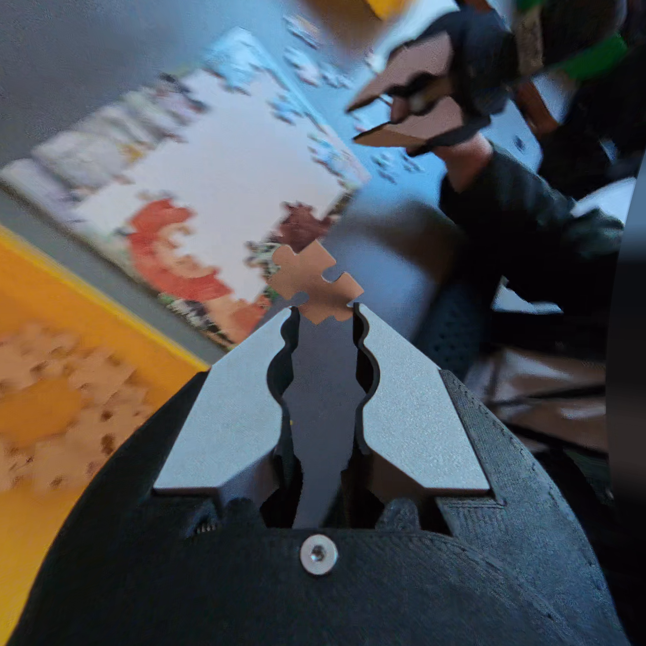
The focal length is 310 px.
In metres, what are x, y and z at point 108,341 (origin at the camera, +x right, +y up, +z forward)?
(-0.152, -0.014, 0.224)

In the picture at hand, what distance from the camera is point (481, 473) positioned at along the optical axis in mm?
64

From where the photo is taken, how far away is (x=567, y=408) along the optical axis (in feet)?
1.190

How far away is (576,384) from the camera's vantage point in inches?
14.58

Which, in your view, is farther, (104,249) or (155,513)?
(104,249)

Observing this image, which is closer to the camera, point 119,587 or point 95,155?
point 119,587

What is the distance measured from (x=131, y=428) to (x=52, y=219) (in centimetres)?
17.2

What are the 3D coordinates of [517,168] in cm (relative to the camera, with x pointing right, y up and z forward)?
(25.5, 20.0, 41.4)

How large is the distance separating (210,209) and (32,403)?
21.2 centimetres

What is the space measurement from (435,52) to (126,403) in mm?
371

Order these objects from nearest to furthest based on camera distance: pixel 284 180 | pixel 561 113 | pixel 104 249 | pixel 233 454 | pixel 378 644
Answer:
pixel 378 644 → pixel 233 454 → pixel 104 249 → pixel 284 180 → pixel 561 113

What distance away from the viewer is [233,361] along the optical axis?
0.099 meters

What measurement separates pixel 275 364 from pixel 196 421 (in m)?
0.029

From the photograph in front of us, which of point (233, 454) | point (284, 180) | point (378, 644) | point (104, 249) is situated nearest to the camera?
point (378, 644)

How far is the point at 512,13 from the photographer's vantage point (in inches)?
27.70

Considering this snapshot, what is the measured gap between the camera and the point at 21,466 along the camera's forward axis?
0.687 ft

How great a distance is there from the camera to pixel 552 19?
234mm

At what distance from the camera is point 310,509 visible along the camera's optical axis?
0.999 feet

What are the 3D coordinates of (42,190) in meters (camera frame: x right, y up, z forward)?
(-0.215, 0.101, 0.249)

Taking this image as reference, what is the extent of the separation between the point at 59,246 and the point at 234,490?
0.908ft

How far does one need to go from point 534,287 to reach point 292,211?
15.06 inches

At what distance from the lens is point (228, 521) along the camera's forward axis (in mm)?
56

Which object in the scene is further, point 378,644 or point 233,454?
point 233,454
